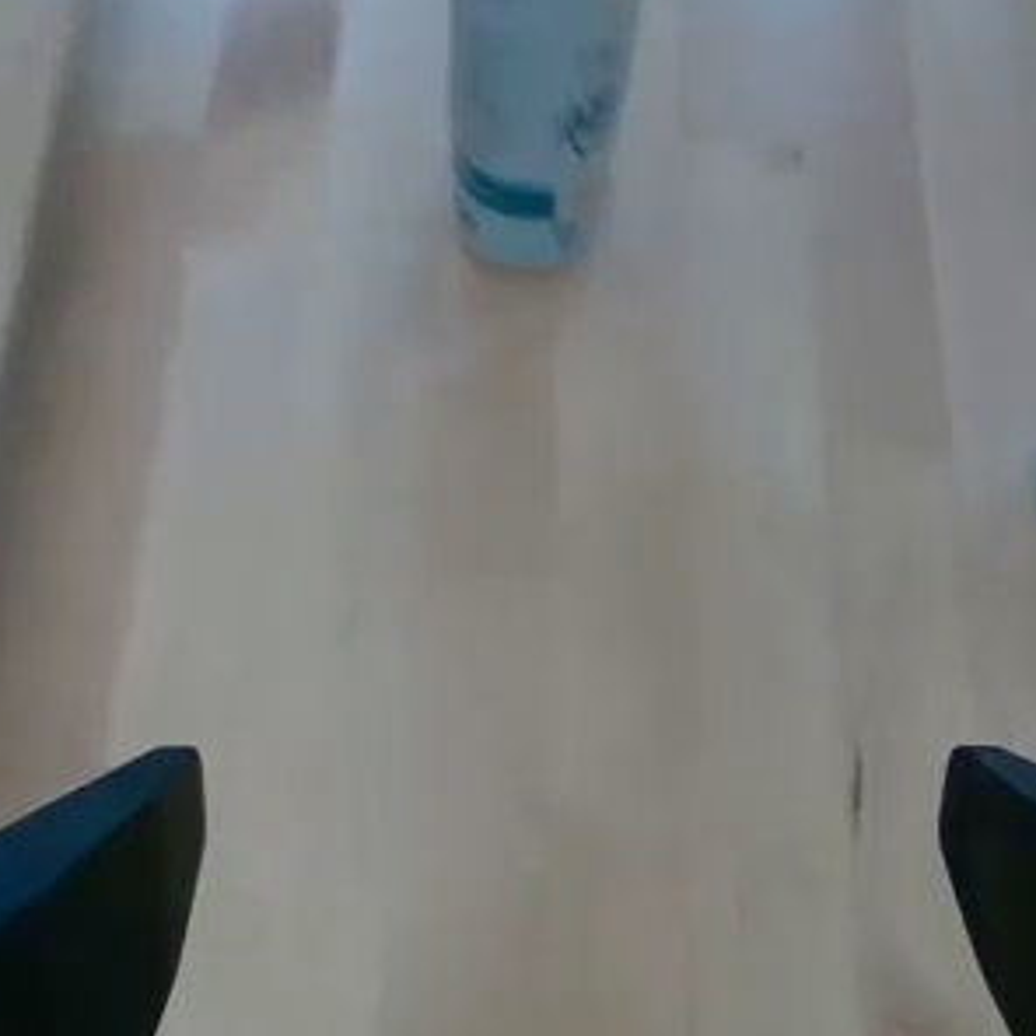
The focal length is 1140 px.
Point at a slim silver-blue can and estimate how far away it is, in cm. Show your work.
Location: (512, 57)
Edges: (453, 111), (617, 111)
Size in the image = 617 - 453 = 164 px
True size: about 5.2 cm
Distance = focal length * true size / size in the image = 1140 * 5.2 / 164 = 36.1 cm
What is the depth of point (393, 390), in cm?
40.5
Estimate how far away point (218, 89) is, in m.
0.453
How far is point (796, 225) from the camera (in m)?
0.432
